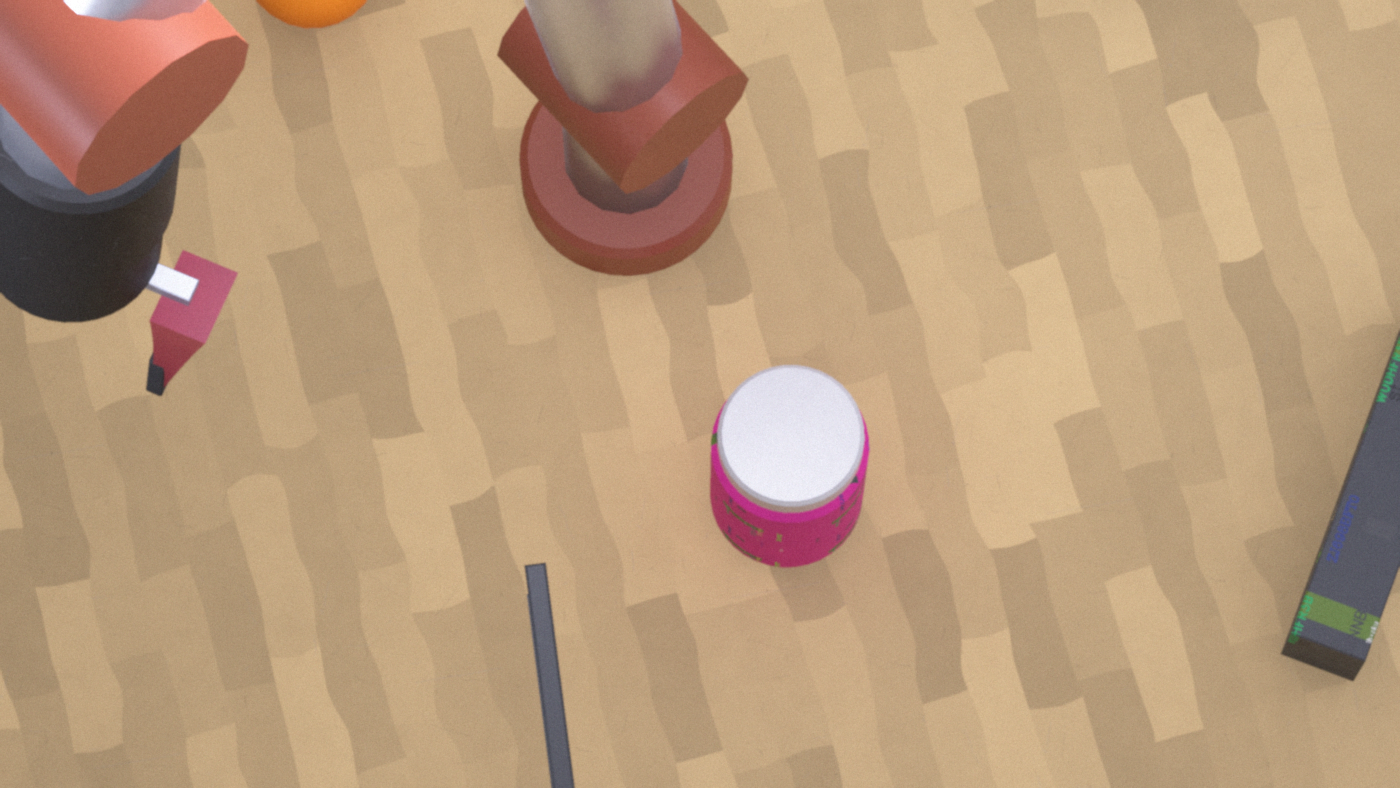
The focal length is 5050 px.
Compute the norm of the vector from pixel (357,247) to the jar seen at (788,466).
0.27 m
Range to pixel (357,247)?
2.38 m
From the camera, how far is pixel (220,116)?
2.40 m
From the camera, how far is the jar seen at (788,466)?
2.24 m
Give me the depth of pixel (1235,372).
2.37 m
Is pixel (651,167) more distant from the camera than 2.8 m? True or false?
False
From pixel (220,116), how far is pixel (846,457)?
0.37 m
